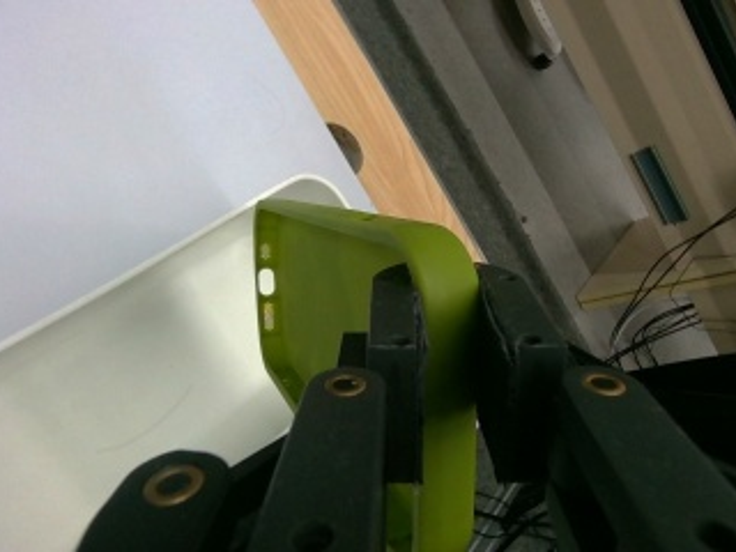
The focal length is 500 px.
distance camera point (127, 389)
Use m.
Roughly 0.3 meters
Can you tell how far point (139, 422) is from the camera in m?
Roughly 0.3 meters
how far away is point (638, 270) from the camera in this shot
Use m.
Roughly 1.5 meters
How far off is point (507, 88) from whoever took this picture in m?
Roughly 1.6 meters
